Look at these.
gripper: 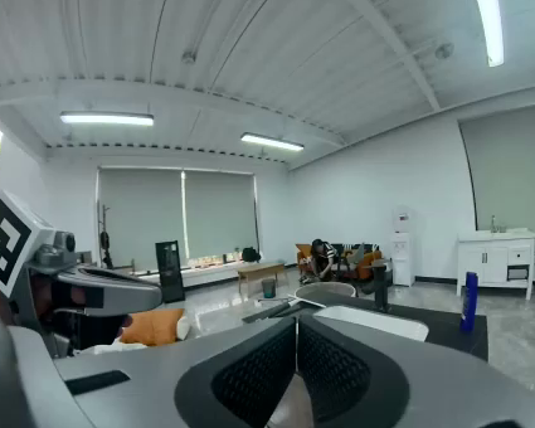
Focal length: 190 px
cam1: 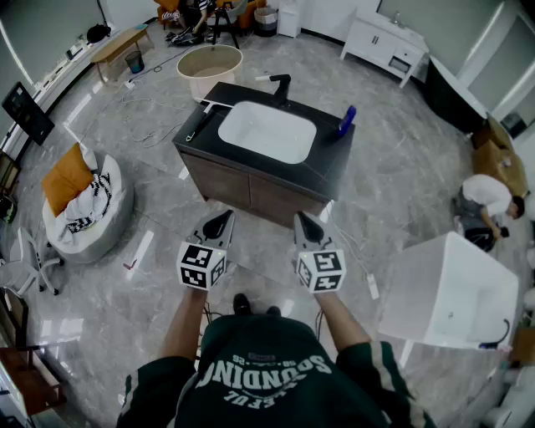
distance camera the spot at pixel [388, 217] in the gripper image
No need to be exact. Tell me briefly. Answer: Close to 2.8 m.
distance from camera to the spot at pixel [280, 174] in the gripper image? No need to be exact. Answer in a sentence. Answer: The depth is 4.8 m.
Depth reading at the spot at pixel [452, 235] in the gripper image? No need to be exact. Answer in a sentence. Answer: Its depth is about 1.9 m.
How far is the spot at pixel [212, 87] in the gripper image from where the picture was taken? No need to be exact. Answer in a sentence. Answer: Its depth is about 2.0 m.
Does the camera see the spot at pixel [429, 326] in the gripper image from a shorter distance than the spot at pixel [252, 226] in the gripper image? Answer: Yes
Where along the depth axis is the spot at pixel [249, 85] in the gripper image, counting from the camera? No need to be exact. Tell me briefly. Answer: Looks like 2.0 m.
